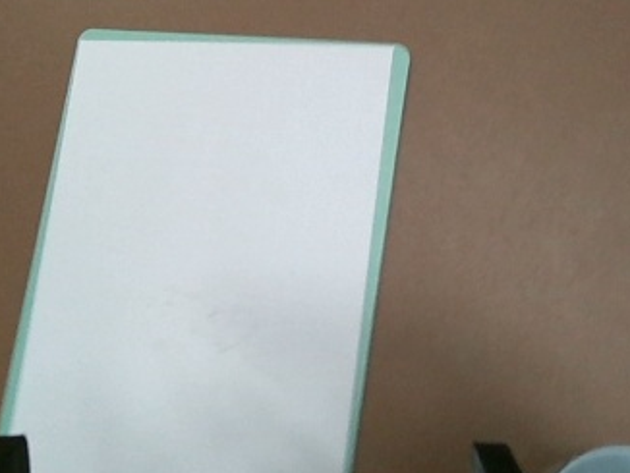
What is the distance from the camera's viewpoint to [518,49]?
16.07 inches

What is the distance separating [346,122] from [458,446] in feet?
0.610

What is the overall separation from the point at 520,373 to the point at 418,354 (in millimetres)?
53

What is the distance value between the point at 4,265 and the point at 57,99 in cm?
11.3

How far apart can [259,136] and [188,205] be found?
0.060m

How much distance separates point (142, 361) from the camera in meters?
0.445

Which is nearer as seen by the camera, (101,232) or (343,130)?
(343,130)

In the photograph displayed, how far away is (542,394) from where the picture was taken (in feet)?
1.262

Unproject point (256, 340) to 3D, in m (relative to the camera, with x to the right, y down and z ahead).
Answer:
(-0.033, 0.058, 0.428)

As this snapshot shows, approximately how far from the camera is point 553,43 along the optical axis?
403mm

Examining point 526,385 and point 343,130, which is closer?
point 526,385

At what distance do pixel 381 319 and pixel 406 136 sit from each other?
0.338 feet

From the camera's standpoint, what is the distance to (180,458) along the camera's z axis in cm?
43.2

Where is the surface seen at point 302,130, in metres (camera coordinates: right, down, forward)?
(-0.007, -0.063, 0.435)

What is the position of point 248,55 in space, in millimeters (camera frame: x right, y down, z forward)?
(-41, -111, 451)

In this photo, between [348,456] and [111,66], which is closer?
[348,456]

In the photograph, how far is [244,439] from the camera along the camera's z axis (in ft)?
1.387

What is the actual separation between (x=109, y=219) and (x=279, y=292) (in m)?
0.121

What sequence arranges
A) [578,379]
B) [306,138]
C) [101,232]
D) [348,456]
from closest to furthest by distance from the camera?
1. [578,379]
2. [348,456]
3. [306,138]
4. [101,232]

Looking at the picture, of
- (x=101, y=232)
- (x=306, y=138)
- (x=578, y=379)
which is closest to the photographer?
(x=578, y=379)

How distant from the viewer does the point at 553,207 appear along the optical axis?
1.291 feet

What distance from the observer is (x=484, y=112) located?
40.9 centimetres

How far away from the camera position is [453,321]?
0.401 meters
